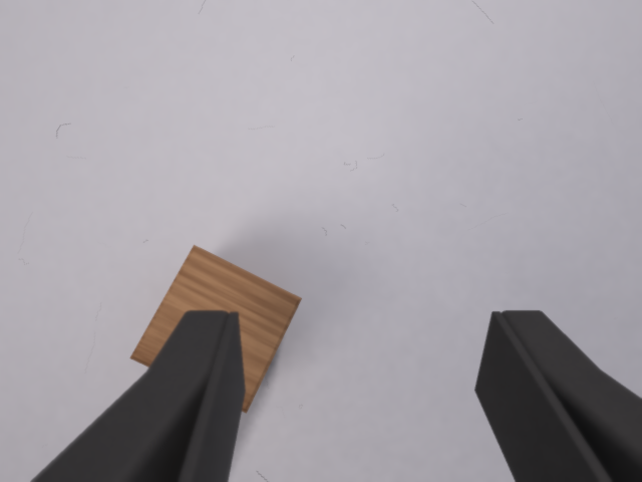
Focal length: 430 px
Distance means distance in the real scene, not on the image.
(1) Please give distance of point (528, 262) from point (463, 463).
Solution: 7.5 cm
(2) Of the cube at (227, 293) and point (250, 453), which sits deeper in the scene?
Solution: point (250, 453)
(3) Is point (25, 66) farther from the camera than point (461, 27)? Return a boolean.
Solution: false
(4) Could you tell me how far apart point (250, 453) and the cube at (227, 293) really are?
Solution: 5.8 cm
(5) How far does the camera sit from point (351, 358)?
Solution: 14.4 cm
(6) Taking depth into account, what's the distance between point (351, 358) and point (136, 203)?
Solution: 8.8 cm
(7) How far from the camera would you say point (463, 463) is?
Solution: 14.4 cm
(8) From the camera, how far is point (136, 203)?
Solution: 14.1 cm
